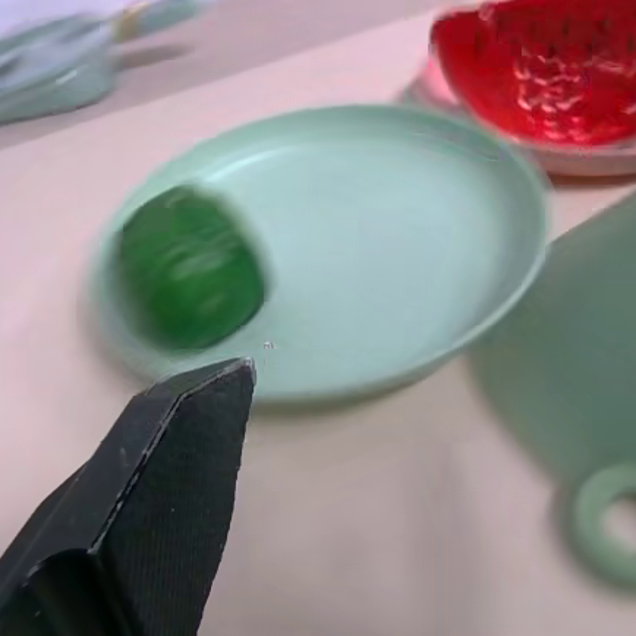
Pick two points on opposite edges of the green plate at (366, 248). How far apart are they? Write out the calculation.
Real size ≈ 18.5 cm
Edge pixels: (92, 278), (546, 229)
Apparent size = √((546 − 92)² + (278 − 229)²) = 457 px
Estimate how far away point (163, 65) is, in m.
0.459
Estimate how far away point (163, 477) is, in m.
0.068
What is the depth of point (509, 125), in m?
0.300
